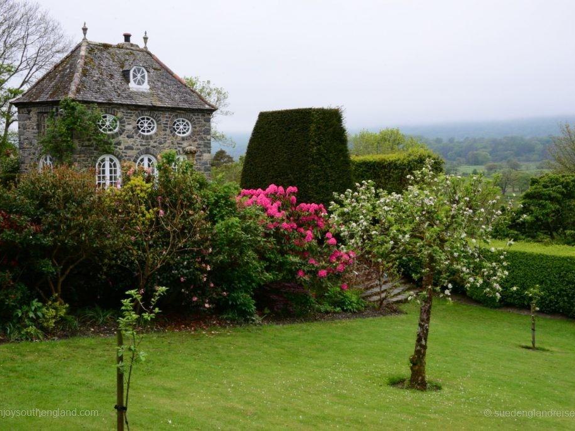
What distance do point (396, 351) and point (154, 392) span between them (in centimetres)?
612

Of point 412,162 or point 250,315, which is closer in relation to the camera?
point 250,315

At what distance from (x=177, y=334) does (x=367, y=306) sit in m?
6.97

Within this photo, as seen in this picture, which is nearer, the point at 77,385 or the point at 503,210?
the point at 77,385

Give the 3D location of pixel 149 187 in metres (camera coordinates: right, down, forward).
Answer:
(-3.06, -0.63, 12.78)

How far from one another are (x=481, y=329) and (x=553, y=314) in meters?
3.32

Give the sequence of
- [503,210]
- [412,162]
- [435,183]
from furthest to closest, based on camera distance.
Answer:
[412,162] → [503,210] → [435,183]

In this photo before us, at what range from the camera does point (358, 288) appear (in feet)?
59.8

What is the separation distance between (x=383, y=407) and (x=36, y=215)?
720 cm

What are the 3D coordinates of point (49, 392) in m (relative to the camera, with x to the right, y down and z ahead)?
(-3.31, 2.47, 8.02)

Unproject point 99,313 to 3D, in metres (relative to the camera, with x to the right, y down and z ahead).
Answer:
(-4.05, 2.11, 12.44)

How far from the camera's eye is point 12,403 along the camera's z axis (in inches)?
296

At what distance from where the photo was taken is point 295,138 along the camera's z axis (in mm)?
19967

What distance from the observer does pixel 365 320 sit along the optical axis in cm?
1587

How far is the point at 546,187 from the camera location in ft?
65.2

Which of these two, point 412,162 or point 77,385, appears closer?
point 77,385

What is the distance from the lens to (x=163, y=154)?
13983mm

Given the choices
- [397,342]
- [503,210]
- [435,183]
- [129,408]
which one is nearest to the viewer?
[129,408]

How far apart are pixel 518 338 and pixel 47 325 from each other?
11.6m

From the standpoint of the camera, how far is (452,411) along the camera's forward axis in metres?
8.83

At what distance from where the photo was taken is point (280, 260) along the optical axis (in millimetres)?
14806

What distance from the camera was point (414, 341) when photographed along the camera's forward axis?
1378 centimetres

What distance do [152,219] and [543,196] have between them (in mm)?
13667
